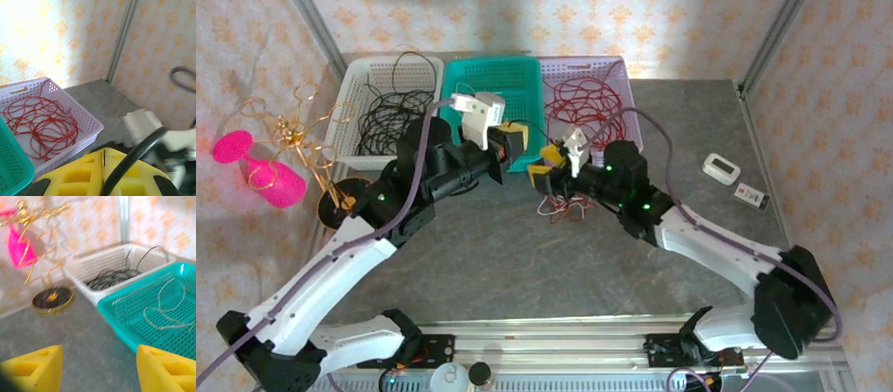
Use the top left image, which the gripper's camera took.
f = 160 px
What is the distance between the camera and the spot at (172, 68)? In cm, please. 69.6 centimeters
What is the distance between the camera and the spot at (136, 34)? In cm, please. 77.4 centimeters
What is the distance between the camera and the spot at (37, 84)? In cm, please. 65.6 centimeters
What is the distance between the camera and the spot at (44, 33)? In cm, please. 56.6 centimeters
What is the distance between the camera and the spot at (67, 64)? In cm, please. 71.5 centimeters
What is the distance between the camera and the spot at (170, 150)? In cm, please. 12.8 centimeters
